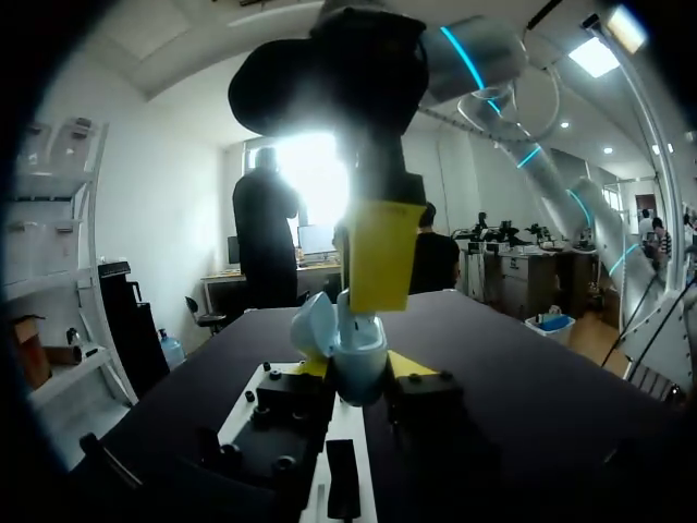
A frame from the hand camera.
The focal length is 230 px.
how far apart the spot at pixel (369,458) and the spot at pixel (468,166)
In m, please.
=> 3.294m
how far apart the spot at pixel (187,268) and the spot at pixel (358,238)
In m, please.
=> 2.548m
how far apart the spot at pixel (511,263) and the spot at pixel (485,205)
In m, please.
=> 1.439m
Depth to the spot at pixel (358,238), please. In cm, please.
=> 7.2cm
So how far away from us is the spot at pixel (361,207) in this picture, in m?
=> 0.069m
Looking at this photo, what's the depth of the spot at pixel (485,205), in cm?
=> 266.7cm
